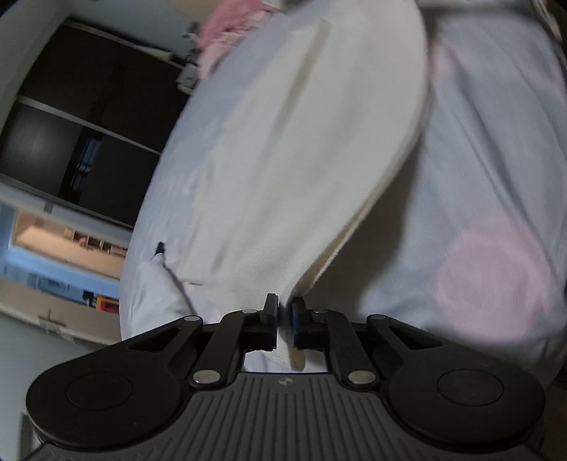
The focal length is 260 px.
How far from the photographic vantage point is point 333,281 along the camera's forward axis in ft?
0.593

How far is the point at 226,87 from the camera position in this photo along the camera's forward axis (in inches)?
28.45

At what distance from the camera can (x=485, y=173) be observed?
0.116m

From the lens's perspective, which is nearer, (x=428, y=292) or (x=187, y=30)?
(x=428, y=292)

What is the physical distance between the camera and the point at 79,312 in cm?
176.8

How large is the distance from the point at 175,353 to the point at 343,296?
126 mm

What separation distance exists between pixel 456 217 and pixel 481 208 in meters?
0.016

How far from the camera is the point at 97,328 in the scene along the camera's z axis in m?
1.687

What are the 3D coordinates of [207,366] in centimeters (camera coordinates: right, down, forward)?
(-2.1, 3.6, 6.4)

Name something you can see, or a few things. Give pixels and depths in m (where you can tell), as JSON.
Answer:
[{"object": "cream garment", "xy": [301, 141]}, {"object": "bedsheet", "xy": [496, 159], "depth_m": 0.110}]

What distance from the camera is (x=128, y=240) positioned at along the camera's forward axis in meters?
2.227

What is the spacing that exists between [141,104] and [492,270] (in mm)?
2825

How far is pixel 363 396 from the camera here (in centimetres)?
5.3

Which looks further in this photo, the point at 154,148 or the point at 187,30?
the point at 154,148

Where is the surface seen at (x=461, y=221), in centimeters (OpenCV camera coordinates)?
(9.9, -0.8, 12.4)

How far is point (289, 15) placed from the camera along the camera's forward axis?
1.788 ft

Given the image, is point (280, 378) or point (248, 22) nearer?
point (280, 378)

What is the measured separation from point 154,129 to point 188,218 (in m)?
2.253
